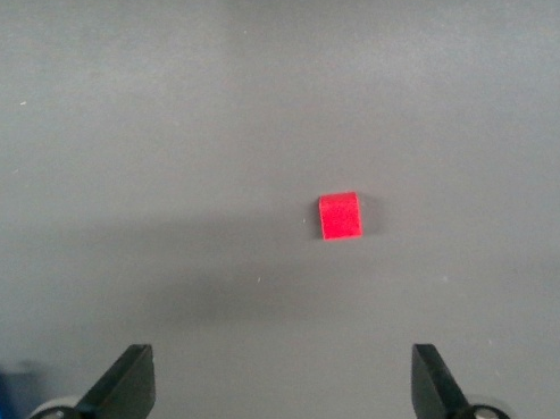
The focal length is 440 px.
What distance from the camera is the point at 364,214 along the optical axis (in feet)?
1.410

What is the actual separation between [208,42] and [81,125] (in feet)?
0.496

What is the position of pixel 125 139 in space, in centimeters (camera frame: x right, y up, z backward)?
(-15.1, 6.9, -43.8)

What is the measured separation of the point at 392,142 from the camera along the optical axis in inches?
16.20

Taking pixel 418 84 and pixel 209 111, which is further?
pixel 209 111

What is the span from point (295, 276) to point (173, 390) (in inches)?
7.67

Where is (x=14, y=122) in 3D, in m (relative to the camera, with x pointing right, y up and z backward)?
(-0.264, 0.087, -0.447)

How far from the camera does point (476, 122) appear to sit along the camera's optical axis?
39.9 cm

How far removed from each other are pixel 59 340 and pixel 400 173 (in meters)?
0.409

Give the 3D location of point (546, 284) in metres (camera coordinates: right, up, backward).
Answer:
(0.268, -0.075, -0.425)

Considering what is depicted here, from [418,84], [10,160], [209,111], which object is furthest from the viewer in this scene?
[10,160]

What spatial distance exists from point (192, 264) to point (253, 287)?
0.223ft

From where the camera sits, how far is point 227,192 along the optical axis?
43.9 centimetres

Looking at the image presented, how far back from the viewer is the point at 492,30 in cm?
38.0

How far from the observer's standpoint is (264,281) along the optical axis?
45.6 centimetres

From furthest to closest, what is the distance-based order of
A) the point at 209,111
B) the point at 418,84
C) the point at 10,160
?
the point at 10,160 → the point at 209,111 → the point at 418,84

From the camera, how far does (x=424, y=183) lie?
41.7 centimetres

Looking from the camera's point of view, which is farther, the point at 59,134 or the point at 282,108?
the point at 59,134

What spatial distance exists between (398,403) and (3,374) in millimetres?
444

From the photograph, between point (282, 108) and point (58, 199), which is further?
point (58, 199)

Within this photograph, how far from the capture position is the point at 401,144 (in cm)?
41.1

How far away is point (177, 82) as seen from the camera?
42.1 centimetres

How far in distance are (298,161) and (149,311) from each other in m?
0.227
